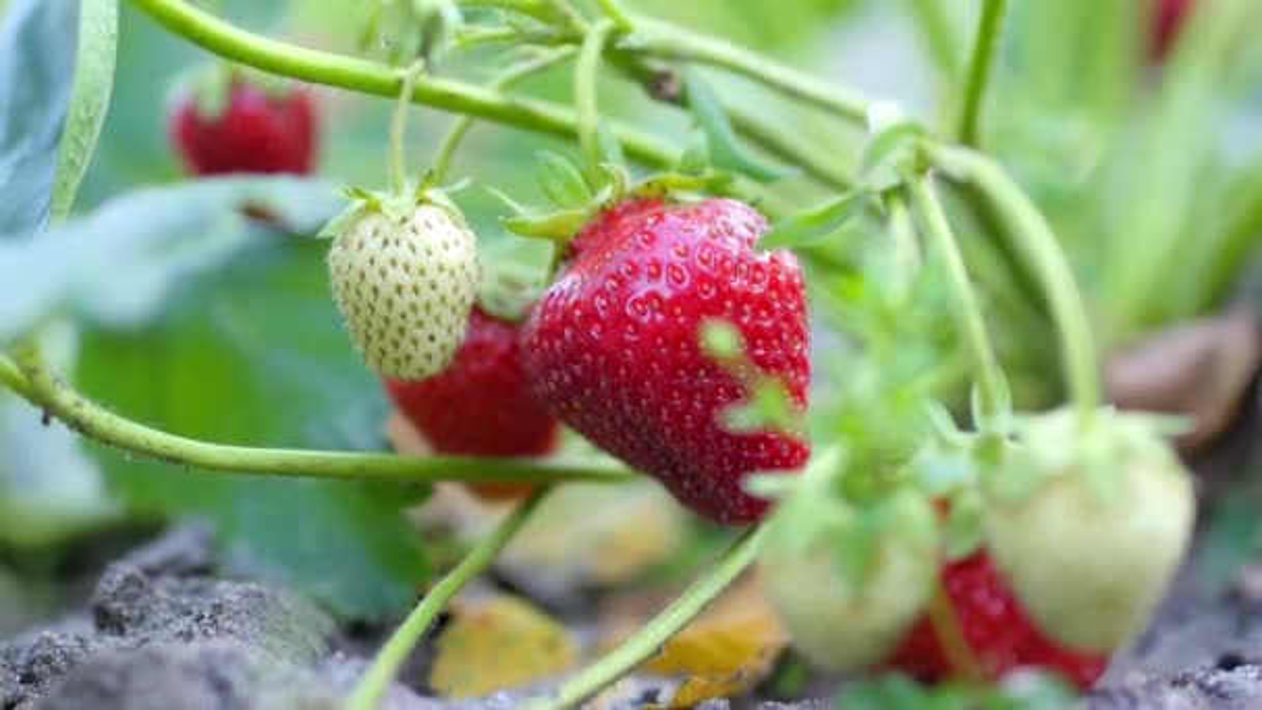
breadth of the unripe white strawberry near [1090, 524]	0.023 m.
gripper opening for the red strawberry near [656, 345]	0.035 m.
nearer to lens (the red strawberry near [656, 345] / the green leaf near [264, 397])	The red strawberry.
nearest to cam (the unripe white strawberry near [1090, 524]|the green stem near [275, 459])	The unripe white strawberry.
